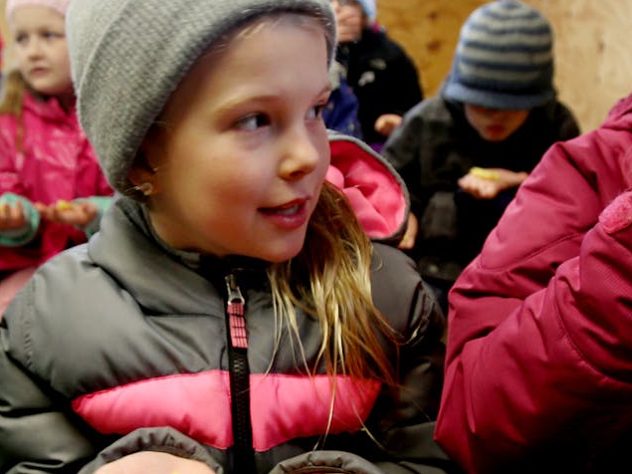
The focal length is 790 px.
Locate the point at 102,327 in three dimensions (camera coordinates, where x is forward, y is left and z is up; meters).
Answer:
(0.82, 0.23, -0.10)

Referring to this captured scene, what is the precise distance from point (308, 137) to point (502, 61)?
1.41m

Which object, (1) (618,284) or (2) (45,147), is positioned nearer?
(1) (618,284)

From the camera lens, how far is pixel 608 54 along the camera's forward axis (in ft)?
9.71

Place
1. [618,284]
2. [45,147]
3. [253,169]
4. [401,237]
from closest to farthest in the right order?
[618,284] < [253,169] < [401,237] < [45,147]

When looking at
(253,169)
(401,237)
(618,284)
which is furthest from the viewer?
(401,237)

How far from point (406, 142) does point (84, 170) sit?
0.89 m

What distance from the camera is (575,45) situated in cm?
329

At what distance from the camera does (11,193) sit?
1855 mm

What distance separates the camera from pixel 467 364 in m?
0.81

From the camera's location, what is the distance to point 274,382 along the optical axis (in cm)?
83

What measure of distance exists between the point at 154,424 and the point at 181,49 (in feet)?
1.25

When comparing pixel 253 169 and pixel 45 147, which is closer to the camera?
pixel 253 169

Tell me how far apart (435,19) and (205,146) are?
3.83 meters

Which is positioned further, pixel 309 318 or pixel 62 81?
pixel 62 81

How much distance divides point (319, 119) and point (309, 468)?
375 mm

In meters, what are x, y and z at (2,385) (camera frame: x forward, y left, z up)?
(0.86, 0.36, -0.17)

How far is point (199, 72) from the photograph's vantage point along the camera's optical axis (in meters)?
0.78

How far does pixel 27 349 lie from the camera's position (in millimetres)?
844

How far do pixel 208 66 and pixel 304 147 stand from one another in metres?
0.12

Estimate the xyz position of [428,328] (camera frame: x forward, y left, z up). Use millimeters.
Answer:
(935, -129, -108)

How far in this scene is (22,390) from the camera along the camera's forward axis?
0.85 metres

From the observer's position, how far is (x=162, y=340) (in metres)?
0.82
